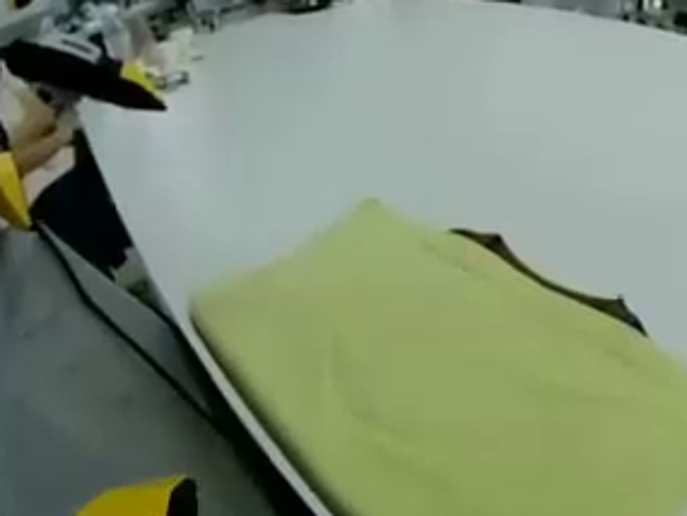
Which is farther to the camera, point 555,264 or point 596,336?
point 555,264

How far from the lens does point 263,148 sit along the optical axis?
672 millimetres

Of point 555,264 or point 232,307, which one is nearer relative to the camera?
point 555,264

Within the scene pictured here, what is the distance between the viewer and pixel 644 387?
263 millimetres

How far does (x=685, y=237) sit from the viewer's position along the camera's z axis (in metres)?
0.366

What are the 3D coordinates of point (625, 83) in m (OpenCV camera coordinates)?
(0.425, -0.282, 0.676)

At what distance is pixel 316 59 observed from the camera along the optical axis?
39.88 inches

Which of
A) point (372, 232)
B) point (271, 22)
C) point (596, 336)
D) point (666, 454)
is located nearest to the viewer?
point (666, 454)

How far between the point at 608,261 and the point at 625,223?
6.2cm

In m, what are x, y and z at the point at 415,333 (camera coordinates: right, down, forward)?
(0.049, 0.052, 0.347)

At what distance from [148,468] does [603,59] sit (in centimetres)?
91.7

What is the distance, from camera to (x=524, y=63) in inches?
31.37

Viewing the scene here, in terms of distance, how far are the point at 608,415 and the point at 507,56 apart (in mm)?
761

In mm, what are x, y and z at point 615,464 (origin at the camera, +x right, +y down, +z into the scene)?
(140, 114, 230)

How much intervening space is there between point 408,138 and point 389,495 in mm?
454

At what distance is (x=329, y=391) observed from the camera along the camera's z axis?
1.054ft

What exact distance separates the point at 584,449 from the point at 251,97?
2.634ft

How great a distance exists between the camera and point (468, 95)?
70.5 cm

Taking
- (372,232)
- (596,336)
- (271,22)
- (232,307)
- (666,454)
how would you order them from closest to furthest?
(666,454) → (596,336) → (232,307) → (372,232) → (271,22)

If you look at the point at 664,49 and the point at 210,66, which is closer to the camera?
the point at 664,49

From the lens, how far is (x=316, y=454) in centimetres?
28.5

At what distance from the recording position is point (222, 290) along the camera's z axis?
1.417 ft

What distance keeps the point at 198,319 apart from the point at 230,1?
618.2cm
